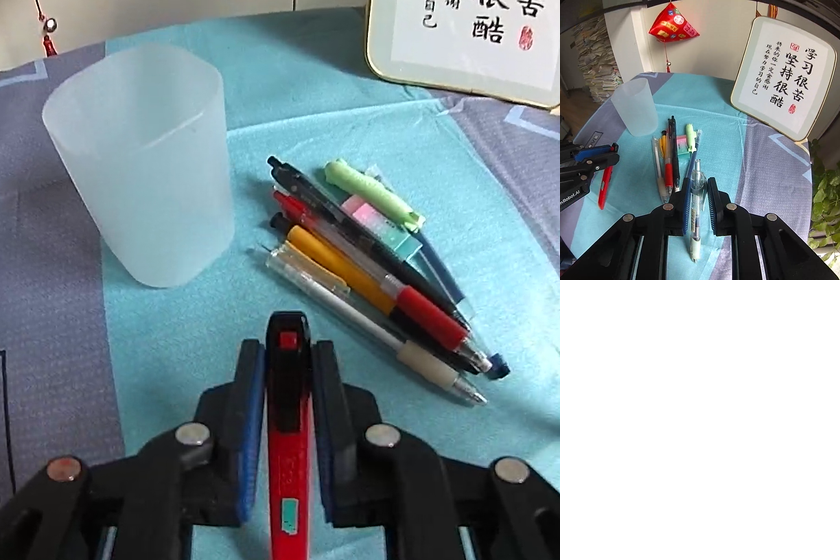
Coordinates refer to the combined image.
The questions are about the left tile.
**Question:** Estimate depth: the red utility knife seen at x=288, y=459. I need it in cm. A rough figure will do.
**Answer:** 12 centimeters

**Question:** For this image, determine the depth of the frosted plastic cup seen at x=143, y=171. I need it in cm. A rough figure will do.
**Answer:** 14 centimeters

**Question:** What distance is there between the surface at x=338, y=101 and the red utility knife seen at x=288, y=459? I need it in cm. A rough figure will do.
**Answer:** 25 centimeters

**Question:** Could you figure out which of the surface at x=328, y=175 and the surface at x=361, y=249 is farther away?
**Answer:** The surface at x=328, y=175

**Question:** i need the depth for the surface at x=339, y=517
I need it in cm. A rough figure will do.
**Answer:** 7 centimeters

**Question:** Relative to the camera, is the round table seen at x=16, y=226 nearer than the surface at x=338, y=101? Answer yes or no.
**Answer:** Yes

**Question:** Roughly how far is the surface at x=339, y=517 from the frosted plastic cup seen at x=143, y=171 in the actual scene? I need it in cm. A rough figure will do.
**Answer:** 12 centimeters

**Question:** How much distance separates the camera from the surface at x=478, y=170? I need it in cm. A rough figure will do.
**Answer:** 26 centimeters

